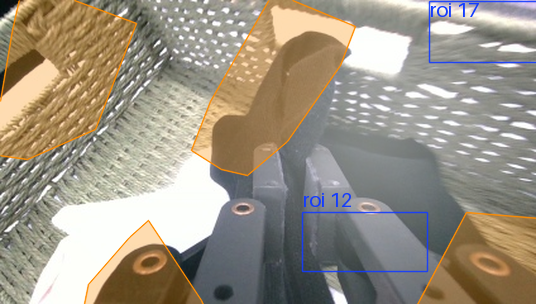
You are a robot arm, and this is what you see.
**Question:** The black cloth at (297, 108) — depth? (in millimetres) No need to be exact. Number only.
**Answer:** 115

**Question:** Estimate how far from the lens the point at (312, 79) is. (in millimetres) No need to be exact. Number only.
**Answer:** 112

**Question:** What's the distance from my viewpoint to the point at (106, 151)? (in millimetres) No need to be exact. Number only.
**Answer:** 256

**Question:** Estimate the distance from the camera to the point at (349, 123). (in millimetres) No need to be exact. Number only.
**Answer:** 218

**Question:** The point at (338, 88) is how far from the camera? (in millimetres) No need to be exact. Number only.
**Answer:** 190

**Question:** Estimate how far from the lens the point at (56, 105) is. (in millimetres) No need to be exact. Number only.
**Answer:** 223

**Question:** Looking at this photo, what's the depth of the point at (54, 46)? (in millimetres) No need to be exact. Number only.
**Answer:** 205

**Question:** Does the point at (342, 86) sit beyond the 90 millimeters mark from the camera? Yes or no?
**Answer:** Yes.

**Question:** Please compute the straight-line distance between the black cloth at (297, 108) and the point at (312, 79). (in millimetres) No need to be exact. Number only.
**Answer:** 13

